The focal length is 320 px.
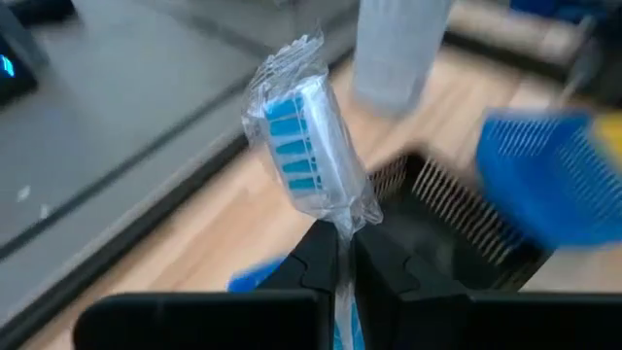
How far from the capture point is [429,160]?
0.33 metres

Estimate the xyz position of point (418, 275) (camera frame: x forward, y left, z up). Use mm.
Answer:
(64, -22, -20)

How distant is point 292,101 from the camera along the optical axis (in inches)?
3.67

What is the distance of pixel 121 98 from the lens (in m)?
1.74

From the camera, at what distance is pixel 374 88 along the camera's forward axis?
420mm

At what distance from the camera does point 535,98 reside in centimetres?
44.9

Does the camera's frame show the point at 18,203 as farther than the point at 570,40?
Yes

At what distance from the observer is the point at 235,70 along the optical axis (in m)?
1.90

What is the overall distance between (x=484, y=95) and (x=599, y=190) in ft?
0.63

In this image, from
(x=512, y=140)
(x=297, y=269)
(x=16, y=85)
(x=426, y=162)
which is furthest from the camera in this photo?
(x=16, y=85)

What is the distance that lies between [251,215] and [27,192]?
1565 millimetres

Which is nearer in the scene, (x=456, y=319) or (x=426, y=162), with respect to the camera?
(x=456, y=319)

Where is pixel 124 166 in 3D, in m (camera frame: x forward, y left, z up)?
(1.456, 0.878, 0.053)

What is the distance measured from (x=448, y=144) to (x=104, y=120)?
70.65 inches

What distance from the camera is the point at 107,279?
296mm

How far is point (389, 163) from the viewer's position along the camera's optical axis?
0.32 metres

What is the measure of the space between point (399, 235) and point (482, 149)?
0.15 metres

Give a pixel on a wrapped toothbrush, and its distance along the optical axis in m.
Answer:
(306, 151), 0.097 m
